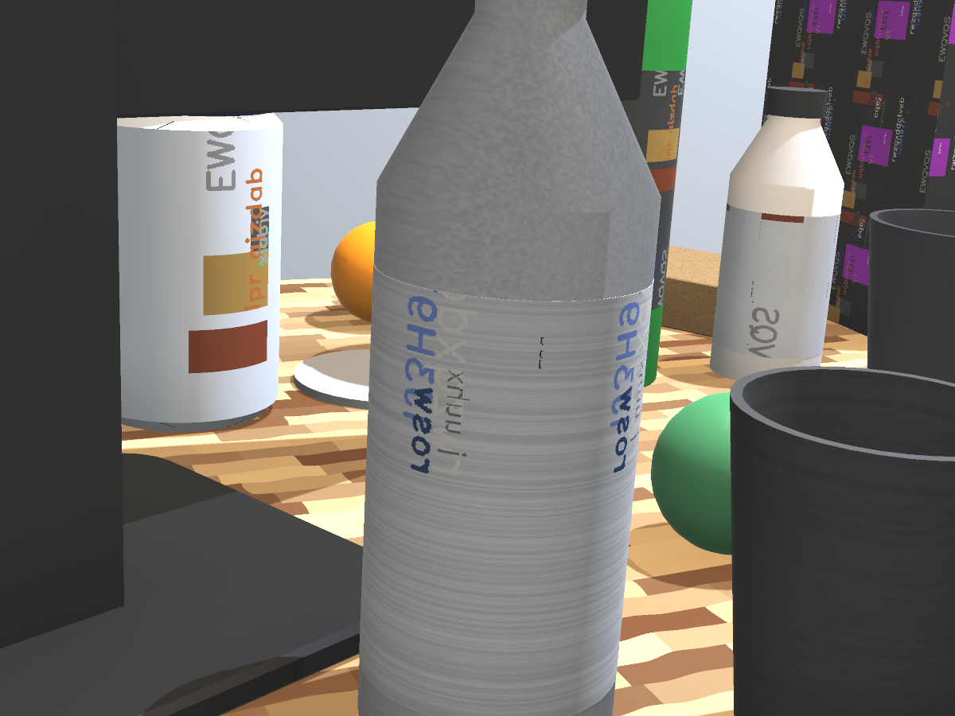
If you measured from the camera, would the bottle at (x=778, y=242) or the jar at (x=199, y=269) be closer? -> The jar.
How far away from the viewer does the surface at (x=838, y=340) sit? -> Around 0.78 meters.
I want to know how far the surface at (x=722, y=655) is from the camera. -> Around 0.39 meters.
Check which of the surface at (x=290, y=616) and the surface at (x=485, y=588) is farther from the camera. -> The surface at (x=290, y=616).
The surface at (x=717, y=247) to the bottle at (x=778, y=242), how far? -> Around 2.85 meters.
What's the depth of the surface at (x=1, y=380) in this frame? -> Around 0.34 meters.
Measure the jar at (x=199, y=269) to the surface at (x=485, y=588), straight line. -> Around 0.27 meters.
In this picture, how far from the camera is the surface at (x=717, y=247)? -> Around 3.46 meters.
